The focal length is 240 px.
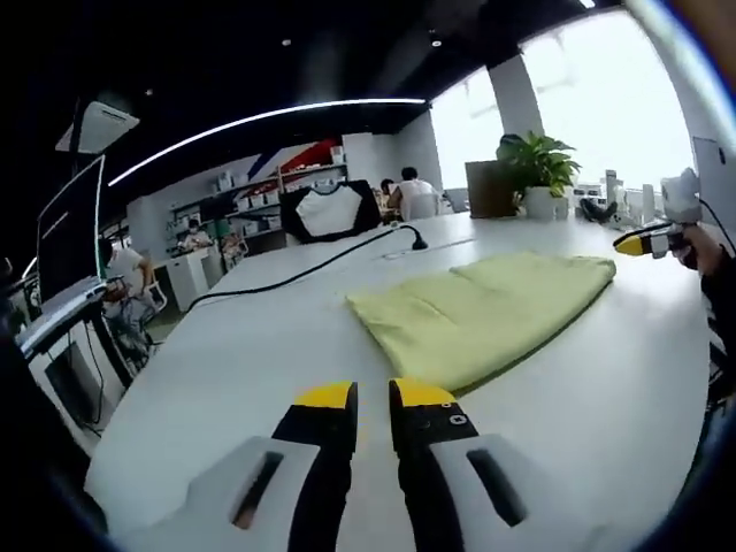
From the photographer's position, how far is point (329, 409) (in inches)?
3.26

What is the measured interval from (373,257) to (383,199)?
9.094 feet

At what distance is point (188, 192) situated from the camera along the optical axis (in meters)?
4.081

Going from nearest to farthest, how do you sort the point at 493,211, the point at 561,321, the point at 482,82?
the point at 561,321 → the point at 493,211 → the point at 482,82

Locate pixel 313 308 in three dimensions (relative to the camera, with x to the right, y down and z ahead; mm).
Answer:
(-88, 50, 327)

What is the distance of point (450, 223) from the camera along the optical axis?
918mm

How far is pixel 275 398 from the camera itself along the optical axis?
0.162 meters

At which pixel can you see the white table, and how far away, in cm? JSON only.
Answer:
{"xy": [230, 380], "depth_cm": 18.4}

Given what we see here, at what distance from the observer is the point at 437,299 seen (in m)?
0.280

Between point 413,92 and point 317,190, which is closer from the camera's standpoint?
point 317,190

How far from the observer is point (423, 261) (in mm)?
464

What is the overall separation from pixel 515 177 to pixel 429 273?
2.446ft

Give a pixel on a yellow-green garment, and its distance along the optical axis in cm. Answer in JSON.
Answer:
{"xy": [483, 316], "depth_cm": 23.0}

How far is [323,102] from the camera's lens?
302.1 cm

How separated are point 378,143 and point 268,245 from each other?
3405 mm

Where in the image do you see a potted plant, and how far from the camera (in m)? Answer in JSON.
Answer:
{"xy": [535, 173], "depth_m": 0.726}

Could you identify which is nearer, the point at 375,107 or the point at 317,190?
the point at 317,190

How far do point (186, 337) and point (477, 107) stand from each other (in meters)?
3.878

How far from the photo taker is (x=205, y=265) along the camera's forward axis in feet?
9.785

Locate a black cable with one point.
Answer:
[313,270]

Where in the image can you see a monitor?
(69, 236)

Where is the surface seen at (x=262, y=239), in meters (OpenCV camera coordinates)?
(-2.418, -0.712, 4.701)
